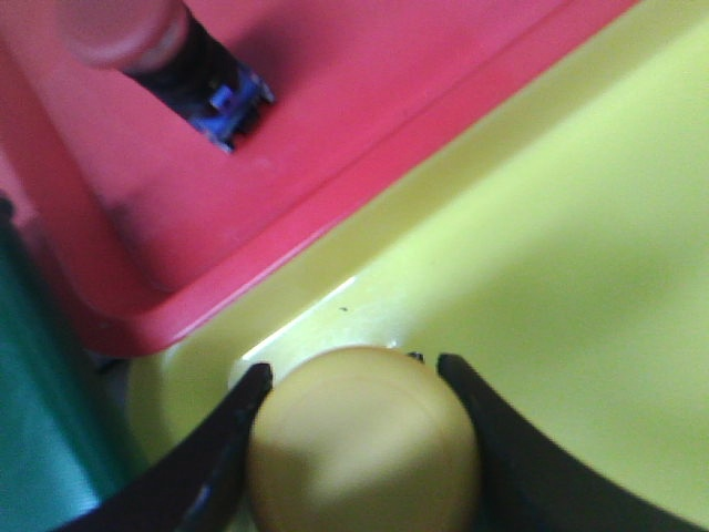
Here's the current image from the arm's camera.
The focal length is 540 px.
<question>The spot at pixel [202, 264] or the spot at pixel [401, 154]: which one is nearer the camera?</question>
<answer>The spot at pixel [401, 154] is in front.</answer>
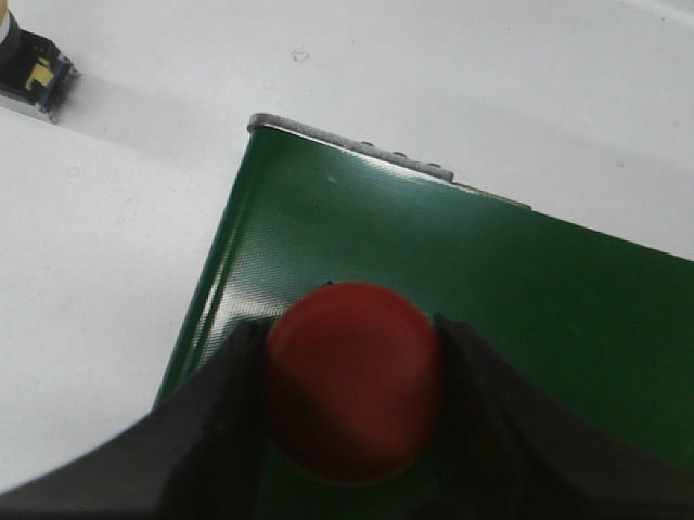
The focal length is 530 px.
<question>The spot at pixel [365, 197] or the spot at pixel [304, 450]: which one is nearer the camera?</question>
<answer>The spot at pixel [304, 450] is in front.</answer>
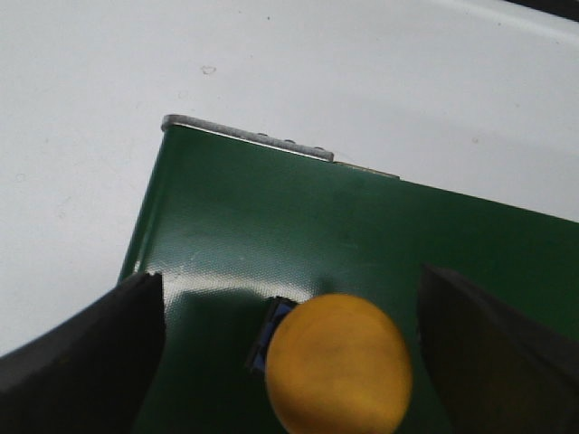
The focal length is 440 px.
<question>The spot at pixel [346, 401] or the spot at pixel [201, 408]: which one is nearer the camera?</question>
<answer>The spot at pixel [346, 401] is in front.</answer>
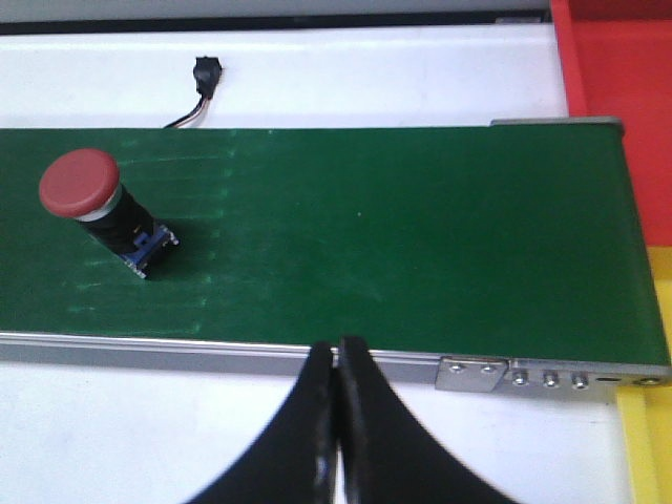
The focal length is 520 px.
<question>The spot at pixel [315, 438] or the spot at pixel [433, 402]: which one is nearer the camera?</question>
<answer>The spot at pixel [315, 438] is in front.</answer>
